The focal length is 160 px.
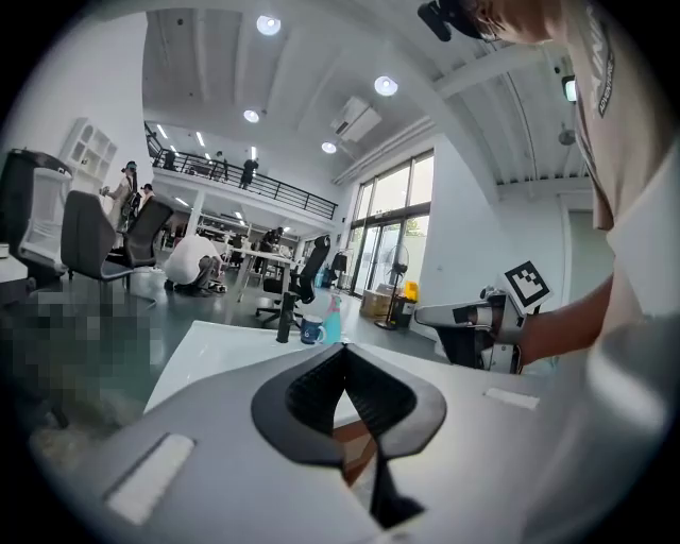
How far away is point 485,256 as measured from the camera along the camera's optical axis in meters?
1.953

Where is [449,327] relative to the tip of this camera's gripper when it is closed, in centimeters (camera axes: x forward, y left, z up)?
(8.0, -14.1, -2.7)

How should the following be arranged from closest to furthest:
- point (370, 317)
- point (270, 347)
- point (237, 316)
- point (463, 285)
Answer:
point (270, 347), point (237, 316), point (463, 285), point (370, 317)

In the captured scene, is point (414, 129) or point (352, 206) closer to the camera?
point (414, 129)

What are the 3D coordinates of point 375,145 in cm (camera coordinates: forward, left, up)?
(467.9, -116.4, 431.9)

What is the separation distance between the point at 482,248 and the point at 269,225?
26.128ft

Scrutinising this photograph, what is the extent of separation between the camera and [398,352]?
171.0 centimetres

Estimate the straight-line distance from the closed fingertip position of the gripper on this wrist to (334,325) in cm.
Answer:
48.4

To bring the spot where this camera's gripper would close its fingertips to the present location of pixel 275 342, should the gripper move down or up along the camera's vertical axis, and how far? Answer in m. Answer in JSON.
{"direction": "down", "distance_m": 0.187}

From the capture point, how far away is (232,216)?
6454 millimetres

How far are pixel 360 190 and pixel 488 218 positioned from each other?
15.926 feet

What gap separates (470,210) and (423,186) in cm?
168.0

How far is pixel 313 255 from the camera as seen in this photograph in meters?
1.922

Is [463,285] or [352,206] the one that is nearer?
[463,285]

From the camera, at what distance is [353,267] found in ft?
17.494

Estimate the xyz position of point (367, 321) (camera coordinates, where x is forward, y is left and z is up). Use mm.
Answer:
(2720, -441, -908)

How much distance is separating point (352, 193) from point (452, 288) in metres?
4.962

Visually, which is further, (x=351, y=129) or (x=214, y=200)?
(x=214, y=200)

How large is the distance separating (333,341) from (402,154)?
5.208m

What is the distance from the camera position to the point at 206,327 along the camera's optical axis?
40.5 centimetres

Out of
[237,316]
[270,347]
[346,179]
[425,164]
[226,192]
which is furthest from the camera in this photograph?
[346,179]

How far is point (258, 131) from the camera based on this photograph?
14.668 feet

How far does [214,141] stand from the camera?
432.6 centimetres

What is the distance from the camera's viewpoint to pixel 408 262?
3.520m

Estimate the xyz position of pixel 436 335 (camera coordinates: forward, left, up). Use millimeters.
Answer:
(2273, -1520, -1061)

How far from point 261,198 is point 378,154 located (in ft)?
13.652

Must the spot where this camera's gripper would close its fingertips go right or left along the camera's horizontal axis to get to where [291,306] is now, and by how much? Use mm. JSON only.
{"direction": "left", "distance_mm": 172}
